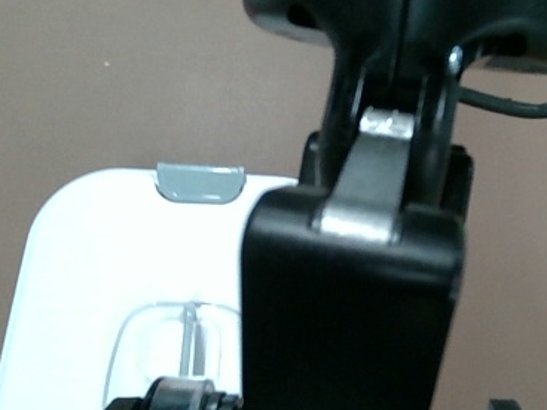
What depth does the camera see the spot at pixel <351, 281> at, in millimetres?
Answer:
I'd estimate 92 mm.
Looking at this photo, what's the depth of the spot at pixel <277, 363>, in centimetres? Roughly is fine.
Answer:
I'd estimate 11 cm.
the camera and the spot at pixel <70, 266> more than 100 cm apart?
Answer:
no
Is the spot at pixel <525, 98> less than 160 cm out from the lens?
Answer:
yes
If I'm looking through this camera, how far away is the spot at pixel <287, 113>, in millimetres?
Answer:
It's 641 mm away.
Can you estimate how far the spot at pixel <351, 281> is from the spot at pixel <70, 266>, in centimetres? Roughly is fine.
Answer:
It comes to 37 cm.
